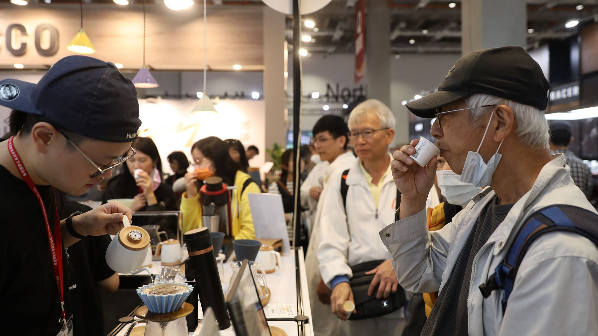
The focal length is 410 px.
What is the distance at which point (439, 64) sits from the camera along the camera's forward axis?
56.6ft

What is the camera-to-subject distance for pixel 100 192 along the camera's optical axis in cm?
489

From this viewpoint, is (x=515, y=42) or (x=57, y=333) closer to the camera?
(x=57, y=333)

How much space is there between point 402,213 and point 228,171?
6.54 feet

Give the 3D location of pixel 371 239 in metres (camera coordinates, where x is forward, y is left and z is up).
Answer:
(2.42, -0.43, -0.42)

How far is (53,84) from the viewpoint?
3.38 ft

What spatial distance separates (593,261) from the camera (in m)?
0.88

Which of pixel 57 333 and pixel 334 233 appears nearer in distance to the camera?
pixel 57 333

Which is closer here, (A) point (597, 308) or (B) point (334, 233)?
(A) point (597, 308)

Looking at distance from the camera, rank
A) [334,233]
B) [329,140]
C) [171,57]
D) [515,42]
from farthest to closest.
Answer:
[171,57] → [515,42] → [329,140] → [334,233]

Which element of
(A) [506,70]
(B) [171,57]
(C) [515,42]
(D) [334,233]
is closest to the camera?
(A) [506,70]

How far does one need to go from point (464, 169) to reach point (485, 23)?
446cm

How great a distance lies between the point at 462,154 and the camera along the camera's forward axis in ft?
4.14

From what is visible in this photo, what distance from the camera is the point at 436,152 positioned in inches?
58.5

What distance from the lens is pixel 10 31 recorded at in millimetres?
7057

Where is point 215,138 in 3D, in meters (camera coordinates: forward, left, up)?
(3.43, 0.71, 0.25)

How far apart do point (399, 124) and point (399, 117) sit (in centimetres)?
45

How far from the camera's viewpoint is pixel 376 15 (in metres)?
11.4

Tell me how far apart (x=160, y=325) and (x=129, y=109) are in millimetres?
621

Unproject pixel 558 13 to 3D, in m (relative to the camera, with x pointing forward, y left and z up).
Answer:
(12.26, -7.84, 4.67)

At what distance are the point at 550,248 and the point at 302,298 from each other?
1.20m

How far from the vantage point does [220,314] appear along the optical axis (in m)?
1.34

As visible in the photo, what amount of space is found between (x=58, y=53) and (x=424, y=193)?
24.8ft
